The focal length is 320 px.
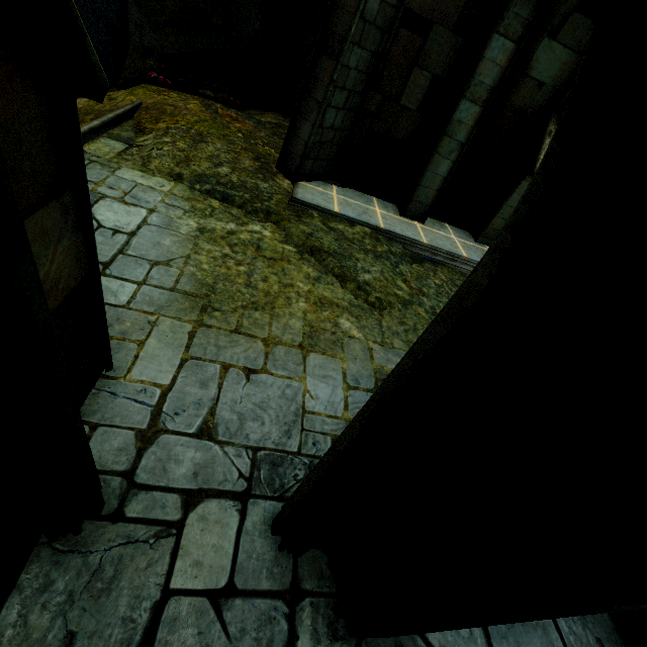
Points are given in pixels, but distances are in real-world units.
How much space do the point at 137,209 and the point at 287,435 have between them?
4.31 meters

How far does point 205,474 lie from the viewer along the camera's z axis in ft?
9.33

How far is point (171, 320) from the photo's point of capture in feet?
12.6

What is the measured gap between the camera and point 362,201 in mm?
7973

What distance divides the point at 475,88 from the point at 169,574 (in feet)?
29.5

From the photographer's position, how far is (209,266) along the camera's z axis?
4785 millimetres

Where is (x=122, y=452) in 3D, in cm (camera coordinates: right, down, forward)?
(-170, 109, 274)

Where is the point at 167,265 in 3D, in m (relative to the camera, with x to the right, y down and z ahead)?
(-2.17, -0.81, 4.50)

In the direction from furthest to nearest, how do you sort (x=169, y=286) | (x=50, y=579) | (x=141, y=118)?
(x=141, y=118) > (x=169, y=286) > (x=50, y=579)

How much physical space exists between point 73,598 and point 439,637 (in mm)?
2705

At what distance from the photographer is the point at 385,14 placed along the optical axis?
6.03 metres

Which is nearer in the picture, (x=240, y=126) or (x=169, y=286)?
(x=169, y=286)

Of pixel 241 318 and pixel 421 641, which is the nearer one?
pixel 421 641

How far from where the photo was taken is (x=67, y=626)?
78.5 inches

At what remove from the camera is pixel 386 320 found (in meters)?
5.38

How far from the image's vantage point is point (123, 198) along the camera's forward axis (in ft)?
17.1

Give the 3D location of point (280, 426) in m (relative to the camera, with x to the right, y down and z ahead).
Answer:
(-0.45, 1.08, 3.41)

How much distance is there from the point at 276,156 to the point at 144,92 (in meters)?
3.80

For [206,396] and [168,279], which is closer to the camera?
[206,396]

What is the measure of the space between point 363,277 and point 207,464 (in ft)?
13.2

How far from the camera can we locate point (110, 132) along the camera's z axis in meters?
6.60

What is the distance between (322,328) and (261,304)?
0.94 meters

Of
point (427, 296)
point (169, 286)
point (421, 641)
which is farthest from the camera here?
point (427, 296)
